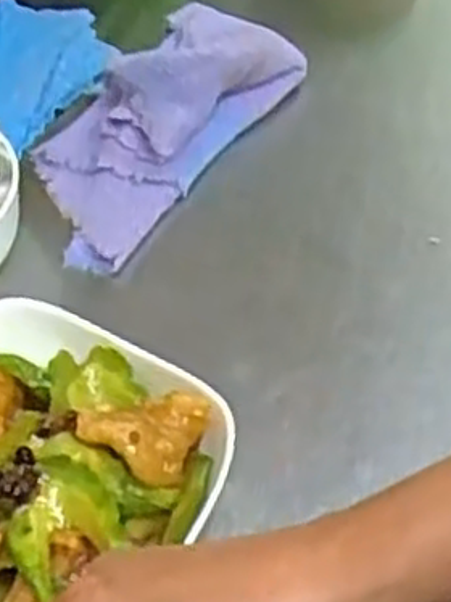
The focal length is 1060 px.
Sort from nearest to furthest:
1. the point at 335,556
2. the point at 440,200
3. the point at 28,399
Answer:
the point at 335,556
the point at 28,399
the point at 440,200

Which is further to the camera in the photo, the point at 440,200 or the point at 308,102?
the point at 308,102

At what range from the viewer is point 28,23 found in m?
0.673

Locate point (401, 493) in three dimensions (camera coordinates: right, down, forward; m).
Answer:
(0.057, 0.061, 0.339)

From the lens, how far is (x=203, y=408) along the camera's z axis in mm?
453

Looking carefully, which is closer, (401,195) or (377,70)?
(401,195)

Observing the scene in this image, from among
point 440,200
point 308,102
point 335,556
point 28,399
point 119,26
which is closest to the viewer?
point 335,556

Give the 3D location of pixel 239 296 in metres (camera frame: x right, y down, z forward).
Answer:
(0.007, -0.002, 0.541)

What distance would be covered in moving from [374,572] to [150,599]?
6.7 cm

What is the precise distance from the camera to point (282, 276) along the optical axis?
54.8 cm

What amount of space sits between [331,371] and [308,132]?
165 mm

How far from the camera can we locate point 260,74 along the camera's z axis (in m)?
0.606

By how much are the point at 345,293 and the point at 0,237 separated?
0.176m

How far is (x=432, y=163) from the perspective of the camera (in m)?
0.590

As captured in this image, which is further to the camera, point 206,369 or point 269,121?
point 269,121

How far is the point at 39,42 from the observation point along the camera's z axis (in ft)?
2.141

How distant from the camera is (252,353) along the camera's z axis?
521 mm

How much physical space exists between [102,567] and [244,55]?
349 mm

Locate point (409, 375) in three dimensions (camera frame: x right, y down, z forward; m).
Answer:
(0.089, 0.036, 0.506)

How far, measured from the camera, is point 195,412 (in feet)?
1.479

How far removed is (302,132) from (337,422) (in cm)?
19.3

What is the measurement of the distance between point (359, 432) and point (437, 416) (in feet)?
0.122

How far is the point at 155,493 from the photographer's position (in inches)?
17.43
